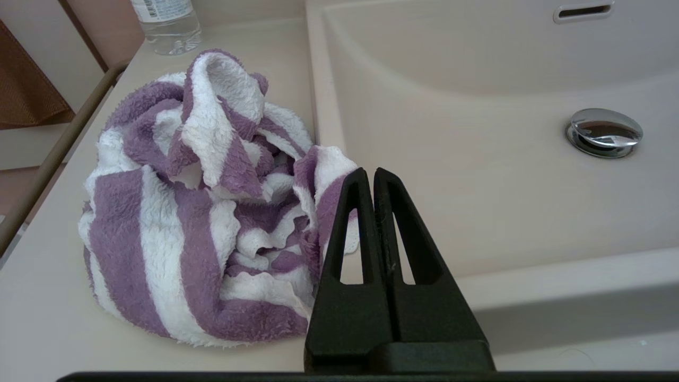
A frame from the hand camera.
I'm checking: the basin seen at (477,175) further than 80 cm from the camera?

Nope

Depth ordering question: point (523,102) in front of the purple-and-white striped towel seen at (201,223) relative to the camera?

Nope

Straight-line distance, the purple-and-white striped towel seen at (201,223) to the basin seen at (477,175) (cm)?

That's roughly 24.9 cm.

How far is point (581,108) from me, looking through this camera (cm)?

Maybe 38.7 cm.

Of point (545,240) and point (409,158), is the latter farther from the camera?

Yep

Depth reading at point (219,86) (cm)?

Depth: 17.8 cm.

